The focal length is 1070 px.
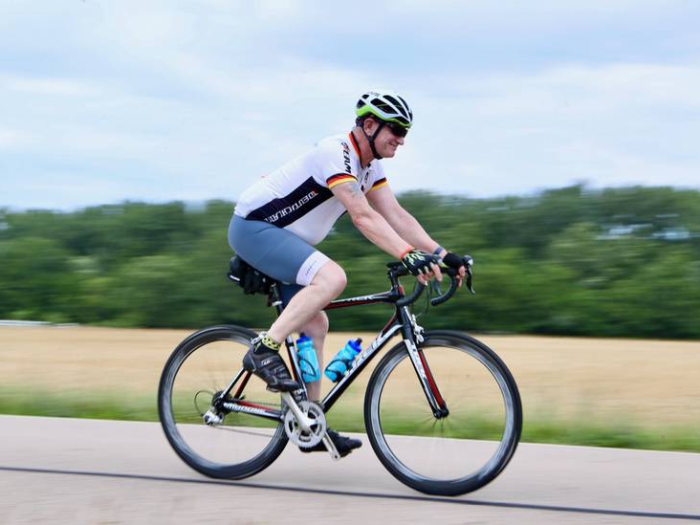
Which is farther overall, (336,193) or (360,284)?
(360,284)

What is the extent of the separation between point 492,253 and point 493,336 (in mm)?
1415

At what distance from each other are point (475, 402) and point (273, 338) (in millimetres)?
1019

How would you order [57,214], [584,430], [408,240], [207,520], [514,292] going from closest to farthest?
1. [207,520]
2. [408,240]
3. [584,430]
4. [514,292]
5. [57,214]

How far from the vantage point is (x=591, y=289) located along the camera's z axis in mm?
15163

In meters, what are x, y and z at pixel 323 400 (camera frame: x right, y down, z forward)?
(-0.13, 0.67, 5.23)

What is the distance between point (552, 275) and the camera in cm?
1517

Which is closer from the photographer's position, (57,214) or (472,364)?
(472,364)

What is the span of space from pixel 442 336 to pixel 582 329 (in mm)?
10145

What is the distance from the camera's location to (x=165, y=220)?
17024mm

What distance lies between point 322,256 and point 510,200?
38.6 feet

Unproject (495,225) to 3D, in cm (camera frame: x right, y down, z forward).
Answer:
(224, -57, 1642)

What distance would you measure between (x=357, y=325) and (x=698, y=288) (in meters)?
4.74

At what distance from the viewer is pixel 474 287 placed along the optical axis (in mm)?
14402

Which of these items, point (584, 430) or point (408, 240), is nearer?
point (408, 240)

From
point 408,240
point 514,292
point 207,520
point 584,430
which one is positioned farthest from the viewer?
point 514,292

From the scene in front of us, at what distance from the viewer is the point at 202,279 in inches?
604

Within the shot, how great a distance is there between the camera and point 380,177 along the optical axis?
545cm

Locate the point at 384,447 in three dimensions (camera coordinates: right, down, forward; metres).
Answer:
(0.17, 0.89, 5.14)

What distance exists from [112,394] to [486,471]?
14.7 ft

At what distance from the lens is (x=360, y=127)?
16.9 feet

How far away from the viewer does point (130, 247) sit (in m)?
16.9

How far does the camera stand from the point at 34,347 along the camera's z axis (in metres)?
12.7
